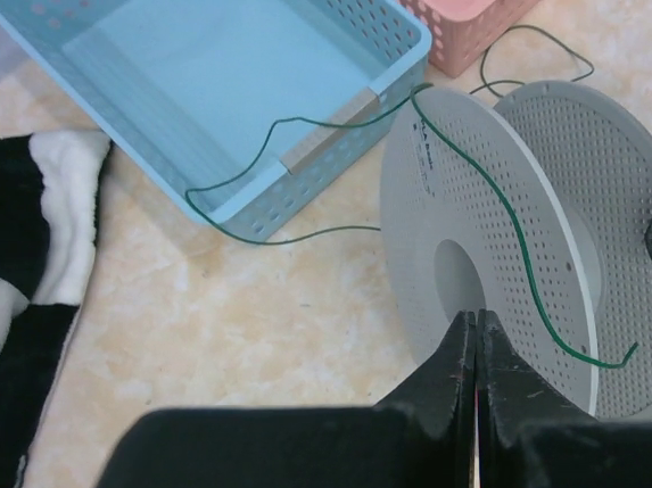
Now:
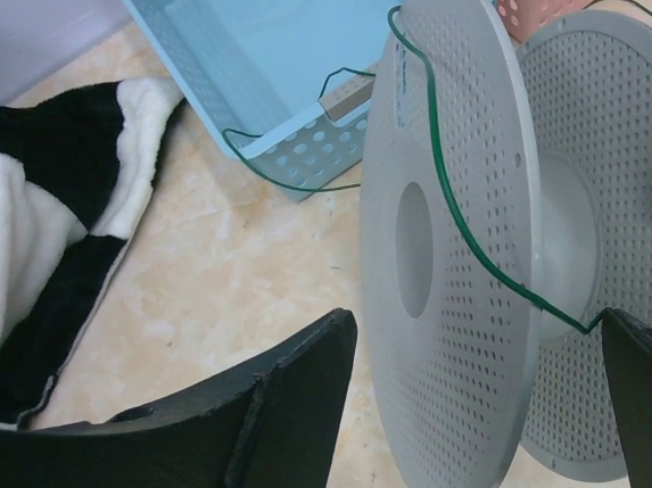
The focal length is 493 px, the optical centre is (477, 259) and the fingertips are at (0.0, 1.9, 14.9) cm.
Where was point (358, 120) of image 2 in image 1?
[316, 166]
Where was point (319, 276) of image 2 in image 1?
[290, 316]
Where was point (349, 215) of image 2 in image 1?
[311, 253]
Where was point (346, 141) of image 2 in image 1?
[301, 187]
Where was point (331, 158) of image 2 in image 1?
[287, 203]
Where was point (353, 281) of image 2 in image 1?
[326, 316]
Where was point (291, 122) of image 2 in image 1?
[256, 183]
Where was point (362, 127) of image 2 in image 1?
[318, 173]
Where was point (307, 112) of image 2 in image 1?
[270, 171]
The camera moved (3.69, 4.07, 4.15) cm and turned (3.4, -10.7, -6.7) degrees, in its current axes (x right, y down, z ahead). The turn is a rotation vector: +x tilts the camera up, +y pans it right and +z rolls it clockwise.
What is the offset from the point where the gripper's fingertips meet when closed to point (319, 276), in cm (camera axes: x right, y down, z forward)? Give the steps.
Same point in image 1: (290, 316)
Lens distortion: small
Corrected for the turn = (290, 316) rotated by (-3.4, 10.7, 6.7) degrees = (382, 326)
Shift in x = 382 - 319 = 63 px
Pixels from centre = 382 - 477 = -95 px
Depth = (focal length * move right - pixels from centre * move ahead) / shift = (493 * 3.69 - (-95) * 4.15) / 63 = (1819.17 - (-394.25)) / 63 = 2213.42 / 63 = 35.1 cm
Right of the camera = (x - centre x) * depth / focal length = (319 - 477) * 35.1 / 493 = -11.2 cm
Down from the camera = (y - centre y) * depth / focal length = (276 - 259) * 35.1 / 493 = 1.2 cm
From the fingertips = (right, down, depth) - fingertips = (-11.2, 1.2, 35.1) - (0.0, 1.9, 14.9) = (-11.2, -0.7, 20.2) cm
Is that point where the fingertips would close? no
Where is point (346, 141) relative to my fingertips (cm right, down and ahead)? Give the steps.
Same point in image 1: (301, 187)
Lens distortion: small
Corrected for the turn = (301, 187) rotated by (-3.4, 10.7, 6.7) degrees = (407, 206)
Shift in y = 206 - 141 = 65 px
Pixels from centre = 206 - 259 = -53 px
Depth = (focal length * move down - pixels from centre * move ahead) / shift = (493 * 4.07 - (-53) * 4.15) / 65 = (2006.51 - (-219.95)) / 65 = 2226.46 / 65 = 34.3 cm
Right of the camera = (x - centre x) * depth / focal length = (346 - 477) * 34.3 / 493 = -9.1 cm
Down from the camera = (y - centre y) * depth / focal length = (141 - 259) * 34.3 / 493 = -8.2 cm
From the fingertips = (right, down, depth) - fingertips = (-9.1, -8.2, 34.3) - (0.0, 1.9, 14.9) = (-9.1, -10.1, 19.4) cm
Is that point where the fingertips would close? no
